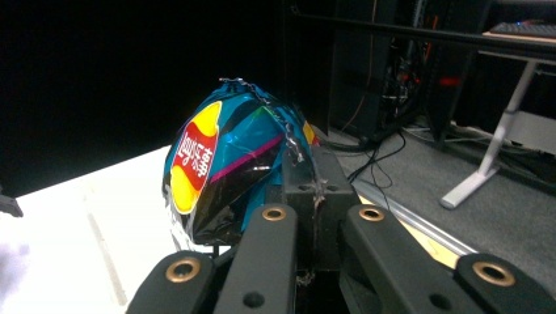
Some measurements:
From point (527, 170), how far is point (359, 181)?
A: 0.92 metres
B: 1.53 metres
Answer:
A: 0.92 metres
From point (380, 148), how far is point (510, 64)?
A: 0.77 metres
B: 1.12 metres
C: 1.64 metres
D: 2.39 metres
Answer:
A: 0.77 metres
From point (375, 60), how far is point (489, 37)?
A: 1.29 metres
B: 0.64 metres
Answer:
B: 0.64 metres
